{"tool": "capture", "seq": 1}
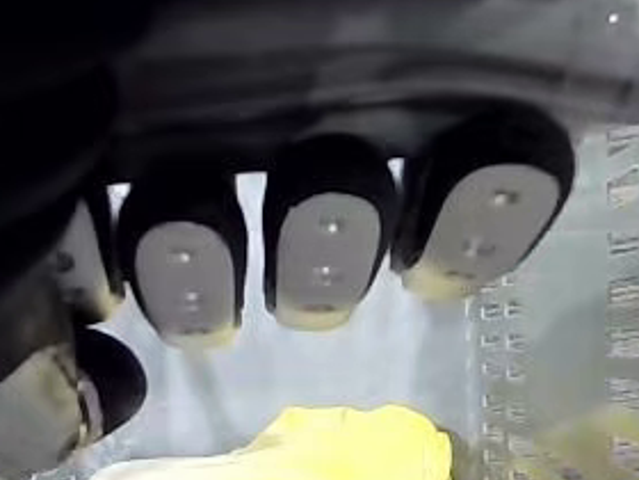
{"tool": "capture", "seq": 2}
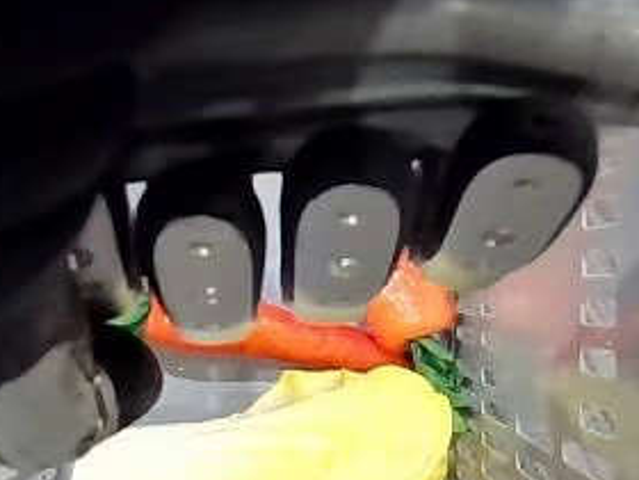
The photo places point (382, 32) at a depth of 0.08 m.
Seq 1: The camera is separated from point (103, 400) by 0.10 m.
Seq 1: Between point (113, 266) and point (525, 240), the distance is 0.05 m.
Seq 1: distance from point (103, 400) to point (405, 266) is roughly 0.05 m
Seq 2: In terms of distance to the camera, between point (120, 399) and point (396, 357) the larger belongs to point (396, 357).
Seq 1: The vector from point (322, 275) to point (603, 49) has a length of 0.04 m.
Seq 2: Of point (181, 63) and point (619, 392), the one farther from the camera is point (619, 392).
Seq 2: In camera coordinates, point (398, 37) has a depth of 0.08 m.
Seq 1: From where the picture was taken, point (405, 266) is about 0.10 m away.
